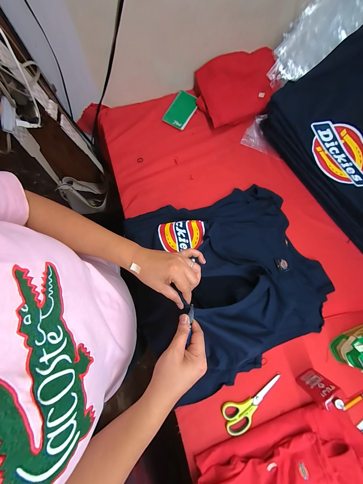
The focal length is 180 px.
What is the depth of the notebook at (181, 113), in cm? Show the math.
Edges: (191, 94), (171, 126)
Actual size across the line of sight ~ 13.2 cm
Size in the image = sqrt((191 - 171)**2 + (126 - 94)**2) = 38 px
Distance from the camera = focal length * actual size / size in the image = 180 * 13.2 / 38 = 62.5 cm
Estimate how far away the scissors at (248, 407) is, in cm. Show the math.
Edges: (221, 411), (280, 378)
Actual size across the line of sight ~ 17.5 cm
Size in the image = sqrt((280 - 221)**2 + (411 - 378)**2) = 68 px
Distance from the camera = focal length * actual size / size in the image = 180 * 17.5 / 68 = 46.3 cm
